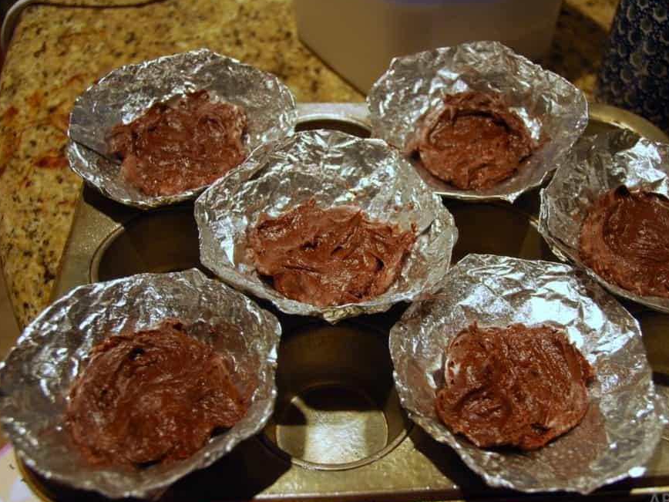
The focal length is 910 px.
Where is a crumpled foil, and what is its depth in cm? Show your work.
Position in the image: (586, 328)
Opposite edges: (425, 299), (652, 449)
Size in pixels = √((652 - 425)² + (449 - 299)²) = 272 px
Actual size ≈ 13.0 cm
Distance = focal length · actual size / size in pixels = 910 · 13.0 / 272 = 43.5 cm
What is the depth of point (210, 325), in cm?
44.1
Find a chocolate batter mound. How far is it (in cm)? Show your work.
Position in the image: (151, 398)
Opposite edges: (65, 422), (230, 375)
Size in pixels = √((230 - 65)² + (422 - 375)²) = 172 px
Actual size ≈ 7.7 cm
Distance = focal length · actual size / size in pixels = 910 · 7.7 / 172 = 40.7 cm
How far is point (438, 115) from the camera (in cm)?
53.7
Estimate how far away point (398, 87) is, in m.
0.551
